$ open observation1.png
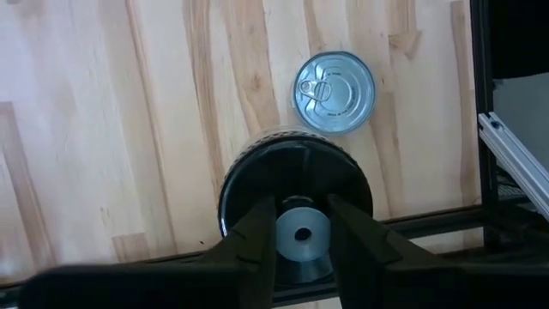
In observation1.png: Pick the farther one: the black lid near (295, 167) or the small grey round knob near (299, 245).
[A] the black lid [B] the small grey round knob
[A] the black lid
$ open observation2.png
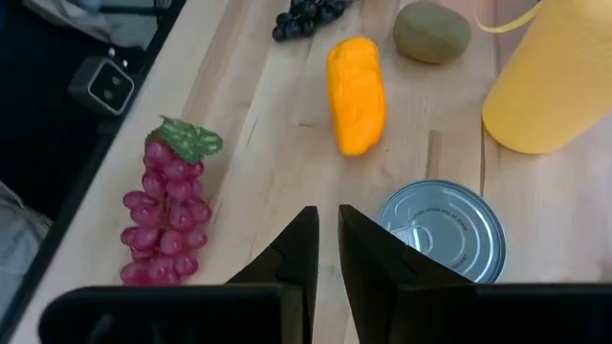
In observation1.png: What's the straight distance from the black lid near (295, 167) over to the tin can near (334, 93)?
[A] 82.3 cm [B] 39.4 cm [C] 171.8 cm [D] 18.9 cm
[D] 18.9 cm
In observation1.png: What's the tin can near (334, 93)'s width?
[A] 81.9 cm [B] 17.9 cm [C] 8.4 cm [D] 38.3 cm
[C] 8.4 cm
